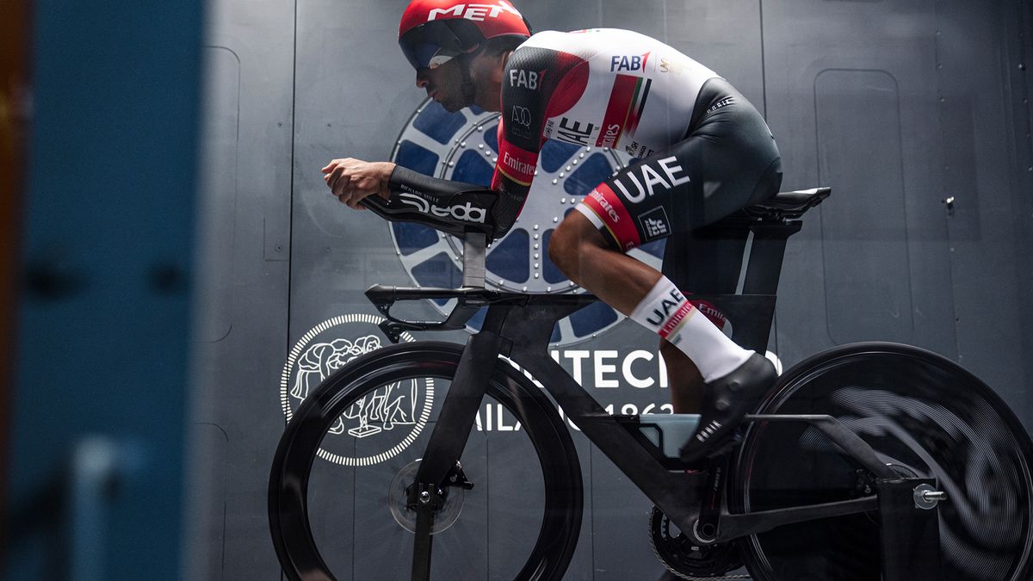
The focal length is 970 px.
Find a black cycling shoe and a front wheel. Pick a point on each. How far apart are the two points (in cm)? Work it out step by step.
Black cycling shoe: pixel (728, 406), depth ≈ 201.3 cm
Front wheel: pixel (383, 457), depth ≈ 213.0 cm
Gap in the image plane ≈ 74.1 cm
Depth gap = 213.0 - 201.3 = 11.7 cm
Straight-line distance = √(gap in the image plane² + depth gap²) = √(74.1² + 11.7²) = 75.0 cm
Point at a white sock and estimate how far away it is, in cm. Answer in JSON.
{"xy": [689, 330], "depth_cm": 204.1}
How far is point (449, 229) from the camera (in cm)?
213.4
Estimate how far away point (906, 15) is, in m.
2.271
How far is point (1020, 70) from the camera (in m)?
2.241
